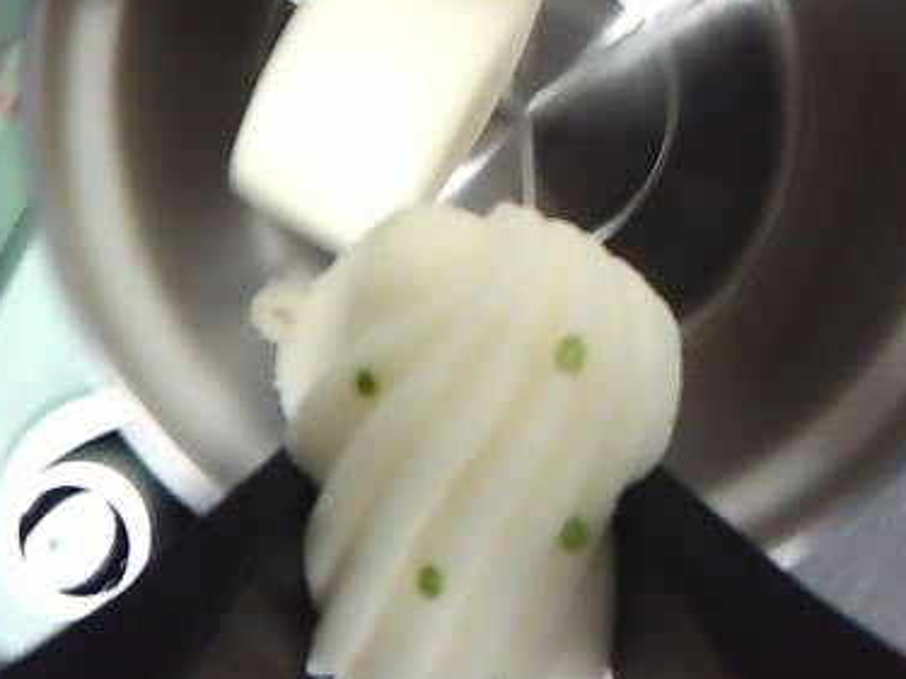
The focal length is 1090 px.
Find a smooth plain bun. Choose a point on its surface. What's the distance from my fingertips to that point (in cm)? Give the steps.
Where the fingertips would meet: at (460, 466), depth ≈ 12.3 cm
Smooth plain bun: at (385, 64), depth ≈ 17.8 cm
Forward = object depth - fingertip depth = 17.8 - 12.3 = 5.5 cm
Right of the fingertips ≈ -1.2 cm
Down from the fingertips ≈ -5.3 cm
Total distance = sqrt(forward^2 + right^2 + down^2) = sqrt(5.5^2 + (-1.2)^2 + (-5.3)^2) = 7.7 cm
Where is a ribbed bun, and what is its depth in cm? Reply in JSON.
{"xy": [481, 462], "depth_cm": 10.2}
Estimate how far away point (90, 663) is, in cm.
7.7
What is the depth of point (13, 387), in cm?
25.4
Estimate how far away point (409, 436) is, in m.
0.10
